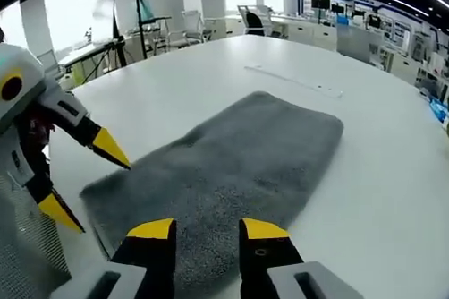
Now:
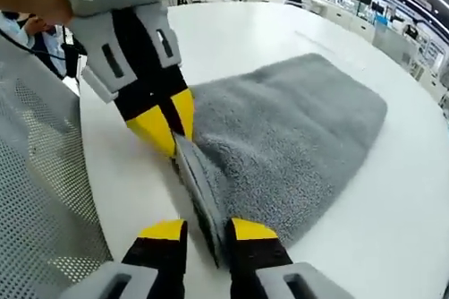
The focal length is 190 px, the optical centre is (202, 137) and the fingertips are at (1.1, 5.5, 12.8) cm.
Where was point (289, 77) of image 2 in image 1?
[222, 131]
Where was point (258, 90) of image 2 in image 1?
[189, 155]
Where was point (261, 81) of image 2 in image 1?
[193, 143]
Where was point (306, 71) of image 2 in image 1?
[243, 117]
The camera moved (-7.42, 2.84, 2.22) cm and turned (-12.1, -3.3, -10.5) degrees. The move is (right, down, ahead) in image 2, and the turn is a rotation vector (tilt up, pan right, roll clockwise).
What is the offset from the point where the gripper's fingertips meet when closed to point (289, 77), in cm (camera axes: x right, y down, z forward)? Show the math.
In image 1: (222, 131)
Lens distortion: too large to triangulate
Estimated depth ≈ 24.1 cm
Right of the camera ≈ 12.5 cm
Down from the camera ≈ -8.5 cm
Offset = (right, down, depth) − fingertips = (12.5, -8.5, 24.1) − (1.1, 5.5, 12.8) = (11.4, -14.0, 11.3) cm
Between the fingers? no
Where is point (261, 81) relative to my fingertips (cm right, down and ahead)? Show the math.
In image 1: (193, 143)
Lens distortion: too large to triangulate
Estimated depth ≈ 23.9 cm
Right of the camera ≈ 8.0 cm
Down from the camera ≈ -7.6 cm
Offset = (right, down, depth) − fingertips = (8.0, -7.6, 23.9) − (1.1, 5.5, 12.8) = (6.9, -13.1, 11.1) cm
Between the fingers? no
